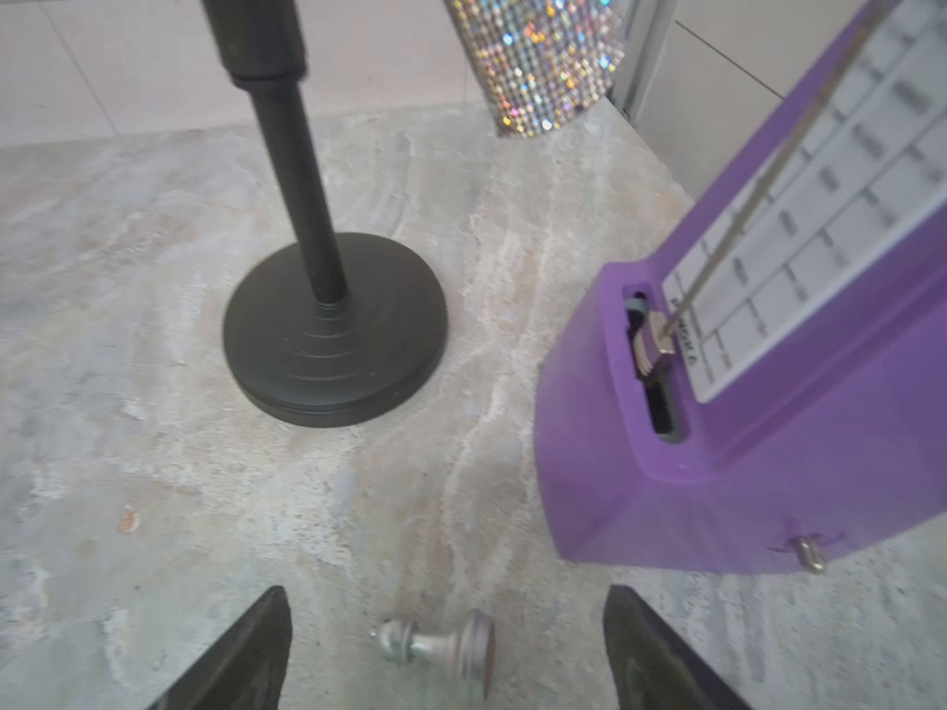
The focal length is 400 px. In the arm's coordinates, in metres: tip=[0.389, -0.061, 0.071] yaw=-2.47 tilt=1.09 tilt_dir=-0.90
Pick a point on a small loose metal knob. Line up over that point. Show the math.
Small loose metal knob: at (436, 644)
Where the gripper would land: (451, 625)
Error right in the picture ≈ -0.005 m
Error up in the picture ≈ -0.006 m
Picture right, in the arm's axes = (cos(yaw), sin(yaw)) = (cos(-2.47), sin(-2.47)) = (-0.783, -0.622)
Picture up, in the arm's axes = (-sin(yaw), cos(yaw)) = (0.622, -0.783)
Move = error right · picture right + error up · picture up = -0.005 · (-0.783, -0.622) + (-0.006) · (0.622, -0.783) = (0.000, 0.008) m
Goal = tip + move = (0.389, -0.061) + (0.000, 0.008) = (0.389, -0.053) m
Distance to move = √(0.000² + 0.008²) = 0.008 m
Already lined up (within 0.02 m)? 0.008 < 0.02, so yes
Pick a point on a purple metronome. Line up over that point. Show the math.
Purple metronome: at (787, 381)
Where the gripper would land: (451, 625)
Error right in the picture ≈ 0.072 m
Error up in the picture ≈ 0.035 m
Picture right, in the arm's axes = (cos(yaw), sin(yaw)) = (cos(-2.47), sin(-2.47)) = (-0.783, -0.622)
Picture up, in the arm's axes = (-sin(yaw), cos(yaw)) = (0.622, -0.783)
Move = error right · picture right + error up · picture up = 0.072 · (-0.783, -0.622) + 0.035 · (0.622, -0.783) = (-0.035, -0.072) m
Goal = tip + move = (0.389, -0.061) + (-0.035, -0.072) = (0.354, -0.133) m
Distance to move = √((-0.035)² + (-0.072)²) = 0.080 m
Already lined up (within 0.02 m)? 0.080 ≥ 0.02, so no
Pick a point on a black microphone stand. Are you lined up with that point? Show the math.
Black microphone stand: at (335, 332)
Where the gripper would land: (451, 625)
Error right in the picture ≈ -0.057 m
Error up in the picture ≈ 0.112 m
Picture right, in the arm's axes = (cos(yaw), sin(yaw)) = (cos(-2.47), sin(-2.47)) = (-0.783, -0.622)
Picture up, in the arm's axes = (-sin(yaw), cos(yaw)) = (0.622, -0.783)
Move = error right · picture right + error up · picture up = -0.057 · (-0.783, -0.622) + 0.112 · (0.622, -0.783) = (0.114, -0.052) m
Goal = tip + move = (0.389, -0.061) + (0.114, -0.052) = (0.503, -0.113) m
Distance to move = √(0.114² + (-0.052)²) = 0.125 m
Lined up (within 0.02 m)? 0.125 ≥ 0.02, so no
